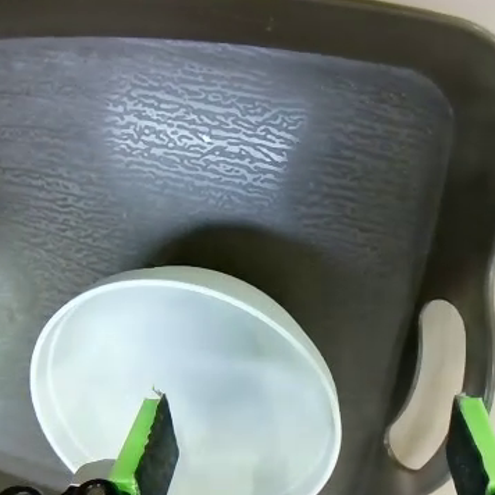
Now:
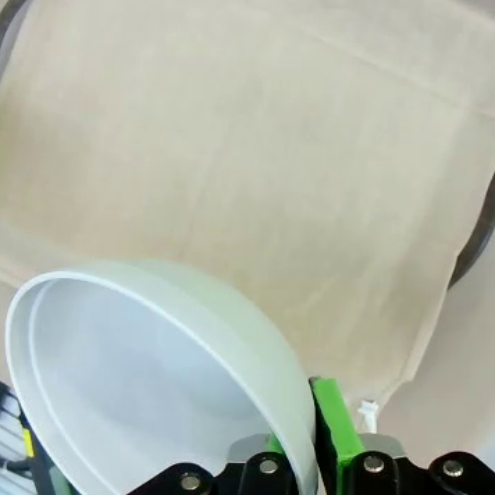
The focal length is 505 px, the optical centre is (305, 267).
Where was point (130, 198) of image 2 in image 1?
out of view
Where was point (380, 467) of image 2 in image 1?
on the gripper
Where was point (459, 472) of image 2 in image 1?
on the gripper
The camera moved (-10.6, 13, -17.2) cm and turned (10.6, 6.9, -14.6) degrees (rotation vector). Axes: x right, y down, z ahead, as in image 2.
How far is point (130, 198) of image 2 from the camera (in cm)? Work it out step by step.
Same point in image 1: out of view, so can't triangulate
Depth by eye: about 37.0 cm
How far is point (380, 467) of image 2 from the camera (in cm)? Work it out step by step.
Same point in image 1: it moves with the camera, so can't triangulate
Depth by eye: about 10.1 cm
